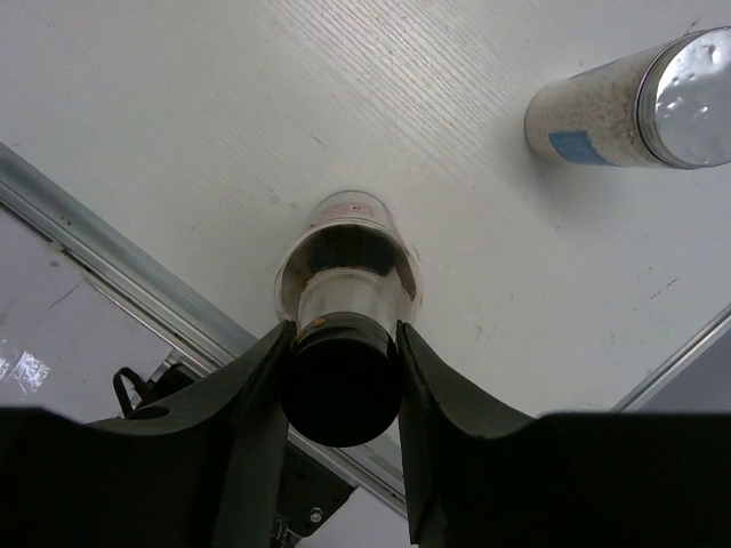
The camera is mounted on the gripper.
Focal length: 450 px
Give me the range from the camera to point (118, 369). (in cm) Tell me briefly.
Point (118, 369) sits 37.6 cm from the camera.
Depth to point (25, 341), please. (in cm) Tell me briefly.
From where the picture was taken, point (25, 341) is about 36.8 cm away.
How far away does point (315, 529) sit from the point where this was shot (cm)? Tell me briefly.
The camera sees point (315, 529) at a depth of 42.2 cm.
